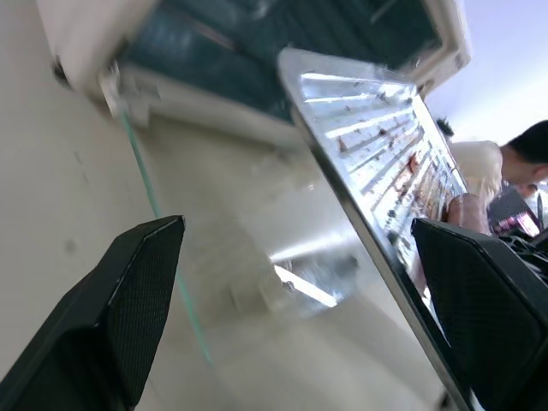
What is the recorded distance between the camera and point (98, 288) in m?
0.063

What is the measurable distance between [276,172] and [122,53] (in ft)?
0.475

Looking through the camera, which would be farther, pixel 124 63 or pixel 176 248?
pixel 124 63

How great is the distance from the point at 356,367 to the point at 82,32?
0.246 m

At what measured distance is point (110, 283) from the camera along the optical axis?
6.3 cm

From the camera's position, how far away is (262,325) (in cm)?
18.0

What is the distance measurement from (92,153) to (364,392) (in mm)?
210

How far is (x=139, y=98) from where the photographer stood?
0.181m

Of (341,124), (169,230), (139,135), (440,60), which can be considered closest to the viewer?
(169,230)

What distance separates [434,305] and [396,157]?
9.5 centimetres

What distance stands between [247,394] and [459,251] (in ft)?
0.384

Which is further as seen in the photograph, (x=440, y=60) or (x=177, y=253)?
(x=440, y=60)

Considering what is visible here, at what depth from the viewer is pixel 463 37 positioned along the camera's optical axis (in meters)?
0.306

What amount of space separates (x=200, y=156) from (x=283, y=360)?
133 mm

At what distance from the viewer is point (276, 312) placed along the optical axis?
7.62 inches

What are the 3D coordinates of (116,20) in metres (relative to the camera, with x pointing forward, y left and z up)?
(0.148, 0.070, 0.083)

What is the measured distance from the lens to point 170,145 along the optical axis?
203 millimetres

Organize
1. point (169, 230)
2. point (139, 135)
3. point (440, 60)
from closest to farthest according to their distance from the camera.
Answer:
point (169, 230)
point (139, 135)
point (440, 60)

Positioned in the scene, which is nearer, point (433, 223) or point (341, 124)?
point (433, 223)

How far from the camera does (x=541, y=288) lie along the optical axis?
0.063 meters

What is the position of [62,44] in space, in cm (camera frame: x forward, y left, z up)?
(17.2, 10.9, 8.4)

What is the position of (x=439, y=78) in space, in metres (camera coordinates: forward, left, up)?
(0.340, -0.168, 0.131)

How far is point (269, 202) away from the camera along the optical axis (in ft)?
0.820
